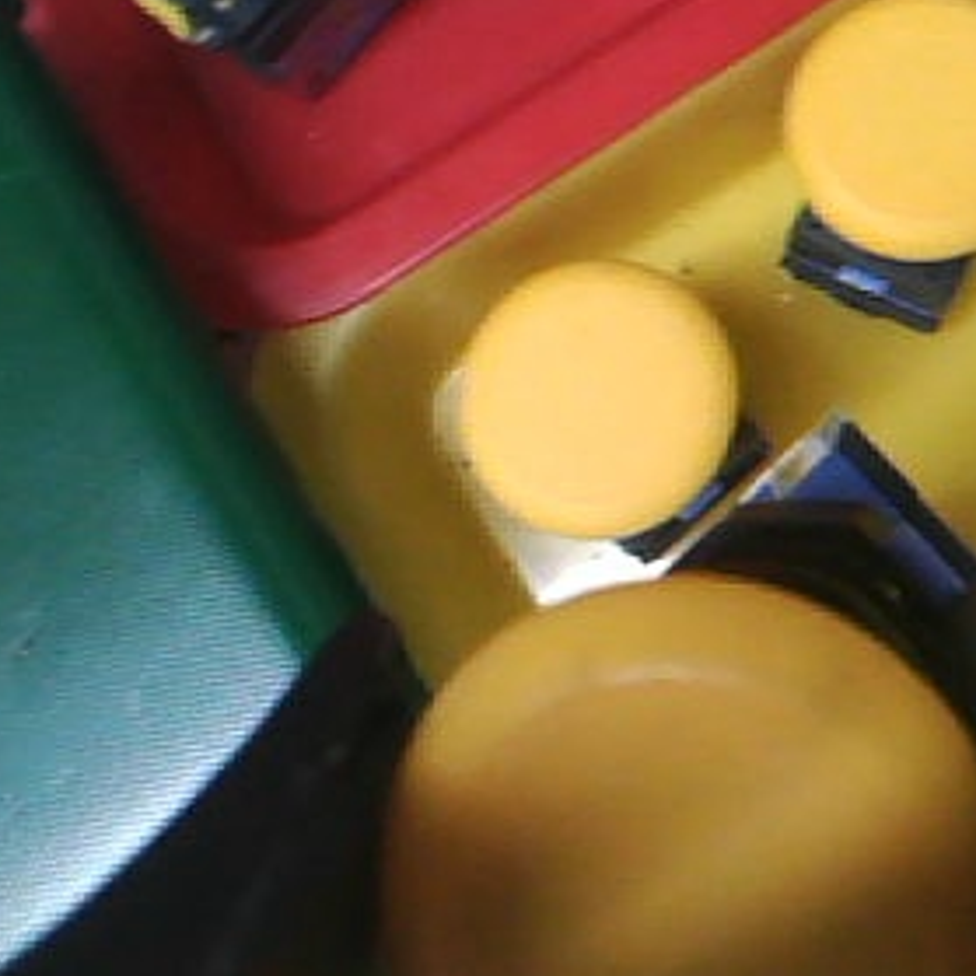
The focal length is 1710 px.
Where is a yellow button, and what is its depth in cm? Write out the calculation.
Position in the image: (925, 103)
Edges: (875, 3), (974, 249)
Size in pixels = sqrt((974 - 875)^2 + (249 - 3)^2) = 265 px
Real size: about 3.8 cm
Distance = focal length * real size / size in pixels = 1710 * 3.8 / 265 = 24.5 cm
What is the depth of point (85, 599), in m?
0.239
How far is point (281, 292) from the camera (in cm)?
28.0
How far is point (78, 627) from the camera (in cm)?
23.9
